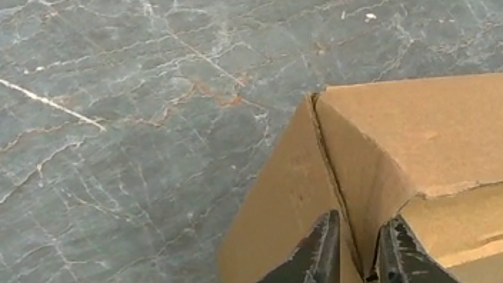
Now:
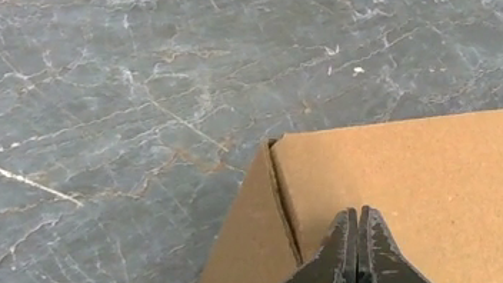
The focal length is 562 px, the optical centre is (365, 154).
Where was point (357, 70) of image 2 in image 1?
[370, 16]
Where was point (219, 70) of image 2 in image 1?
[236, 8]
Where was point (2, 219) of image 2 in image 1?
[28, 138]
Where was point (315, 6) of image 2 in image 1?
out of view
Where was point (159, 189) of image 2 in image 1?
[178, 118]
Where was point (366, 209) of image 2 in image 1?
moved
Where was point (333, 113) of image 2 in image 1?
[346, 56]
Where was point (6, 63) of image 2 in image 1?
out of view
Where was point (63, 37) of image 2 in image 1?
out of view
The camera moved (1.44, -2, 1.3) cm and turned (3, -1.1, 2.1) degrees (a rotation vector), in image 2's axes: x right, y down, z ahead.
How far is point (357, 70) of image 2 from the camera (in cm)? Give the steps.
Match in image 1: (370, 16)
Lens distortion: small
Corrected for the turn = (370, 16) rotated by (-3, 1.1, -2.1) degrees = (376, 47)
Parallax in y = 47 − 70 = -23 px
Pixels from centre = 47 − 154 = -107 px
Depth = (focal length × move down − pixels from centre × move ahead) / parallax = (562 × (-2) − (-107) × 1.3) / (-23) = (-1124 − (-139.1)) / (-23) = -984.9 / (-23) = 42.8 cm
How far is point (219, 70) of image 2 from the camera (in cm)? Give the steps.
Match in image 1: (236, 8)
Lens distortion: small
Corrected for the turn = (236, 8) rotated by (-3, 1.1, -2.1) degrees = (244, 44)
Parallax in y = 44 − 70 = -26 px
Pixels from centre = 44 − 154 = -110 px
Depth = (focal length × move down − pixels from centre × move ahead) / parallax = (562 × (-2) − (-110) × 1.3) / (-26) = (-1124 − (-143)) / (-26) = -981 / (-26) = 37.7 cm
